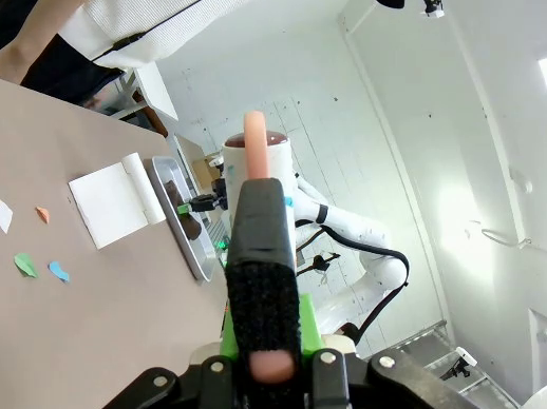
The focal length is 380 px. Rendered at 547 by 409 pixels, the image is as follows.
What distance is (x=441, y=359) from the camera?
383.5 centimetres

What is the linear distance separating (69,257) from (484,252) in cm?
327.4

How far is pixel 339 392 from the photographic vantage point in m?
0.09

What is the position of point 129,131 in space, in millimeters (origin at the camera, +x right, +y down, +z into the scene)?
(-357, -185, 892)

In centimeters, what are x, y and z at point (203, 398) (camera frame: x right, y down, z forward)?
(-1.7, 4.8, 8.5)

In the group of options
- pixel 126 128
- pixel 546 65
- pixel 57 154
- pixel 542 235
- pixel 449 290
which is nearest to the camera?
pixel 57 154

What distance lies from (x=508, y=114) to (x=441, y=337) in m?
3.13

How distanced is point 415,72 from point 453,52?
0.63m

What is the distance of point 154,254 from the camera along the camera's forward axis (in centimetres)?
71.6

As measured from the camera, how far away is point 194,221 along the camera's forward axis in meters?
1.09

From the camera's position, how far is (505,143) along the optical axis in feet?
7.23

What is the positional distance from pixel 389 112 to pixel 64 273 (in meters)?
3.86

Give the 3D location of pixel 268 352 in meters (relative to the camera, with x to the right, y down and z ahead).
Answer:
(-0.001, 0.040, 0.098)

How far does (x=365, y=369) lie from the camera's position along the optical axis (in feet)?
0.32

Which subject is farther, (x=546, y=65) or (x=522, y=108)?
(x=522, y=108)

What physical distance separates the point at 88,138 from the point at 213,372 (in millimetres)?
611

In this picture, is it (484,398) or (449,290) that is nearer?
(484,398)

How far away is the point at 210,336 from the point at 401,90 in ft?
10.25

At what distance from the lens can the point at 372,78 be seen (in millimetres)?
3830

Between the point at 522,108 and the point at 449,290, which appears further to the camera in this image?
the point at 449,290

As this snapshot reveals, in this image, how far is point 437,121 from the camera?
2.95 m

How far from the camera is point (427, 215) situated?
12.628 feet

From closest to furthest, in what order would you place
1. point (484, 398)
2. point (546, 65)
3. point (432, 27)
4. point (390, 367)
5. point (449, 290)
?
1. point (390, 367)
2. point (546, 65)
3. point (432, 27)
4. point (484, 398)
5. point (449, 290)
